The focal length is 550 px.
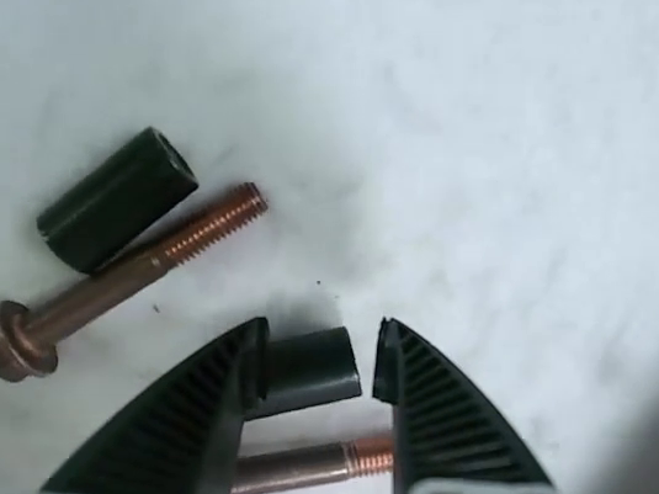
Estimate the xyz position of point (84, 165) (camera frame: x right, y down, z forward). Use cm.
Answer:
(-6.0, -2.0, 13.7)

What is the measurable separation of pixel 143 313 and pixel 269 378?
0.04 m

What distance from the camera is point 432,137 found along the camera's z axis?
139 millimetres

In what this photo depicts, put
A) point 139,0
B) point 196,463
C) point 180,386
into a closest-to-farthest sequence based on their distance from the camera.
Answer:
1. point 196,463
2. point 180,386
3. point 139,0

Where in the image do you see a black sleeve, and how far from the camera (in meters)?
[312,370], 0.127 meters

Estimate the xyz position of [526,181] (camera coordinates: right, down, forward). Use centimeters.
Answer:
(4.9, -1.6, 14.1)

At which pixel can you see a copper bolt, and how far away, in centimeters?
(306, 465), 13.7 centimeters

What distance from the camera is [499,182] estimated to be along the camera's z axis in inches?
5.53

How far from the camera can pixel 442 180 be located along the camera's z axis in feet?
0.46

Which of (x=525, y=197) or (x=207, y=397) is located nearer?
(x=207, y=397)

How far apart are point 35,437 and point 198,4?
0.12 metres

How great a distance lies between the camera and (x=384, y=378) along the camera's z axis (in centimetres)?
11.7

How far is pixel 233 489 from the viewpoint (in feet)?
0.45

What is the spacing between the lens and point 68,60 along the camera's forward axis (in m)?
0.14

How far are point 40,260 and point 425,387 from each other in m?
0.10

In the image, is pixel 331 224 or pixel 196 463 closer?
pixel 196 463

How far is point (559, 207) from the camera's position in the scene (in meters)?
0.14

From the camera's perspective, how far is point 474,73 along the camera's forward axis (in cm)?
13.9

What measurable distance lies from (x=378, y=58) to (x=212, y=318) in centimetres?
7.7
